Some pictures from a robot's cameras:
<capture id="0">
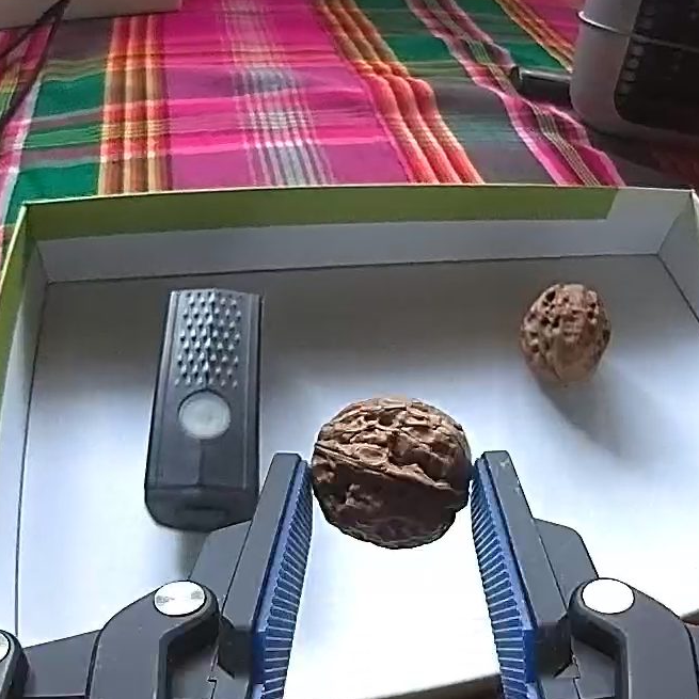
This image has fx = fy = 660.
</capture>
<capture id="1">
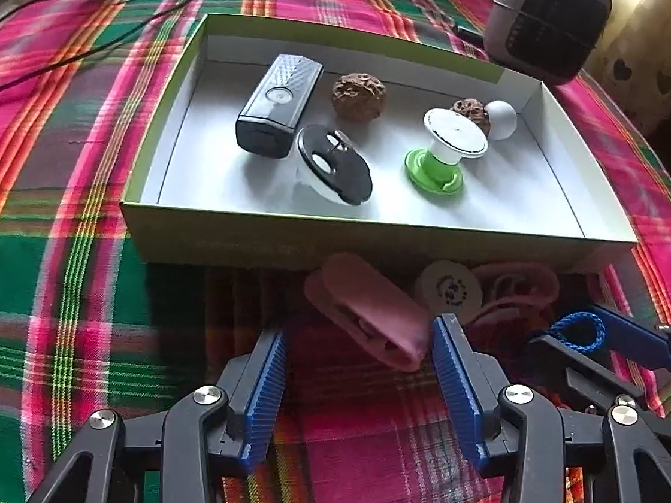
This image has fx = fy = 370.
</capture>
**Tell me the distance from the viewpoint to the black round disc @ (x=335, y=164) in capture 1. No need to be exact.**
0.15 m

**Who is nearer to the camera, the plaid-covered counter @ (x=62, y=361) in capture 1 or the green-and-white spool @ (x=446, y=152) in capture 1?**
the plaid-covered counter

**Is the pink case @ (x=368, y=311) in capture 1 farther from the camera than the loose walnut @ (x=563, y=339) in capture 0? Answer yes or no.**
no

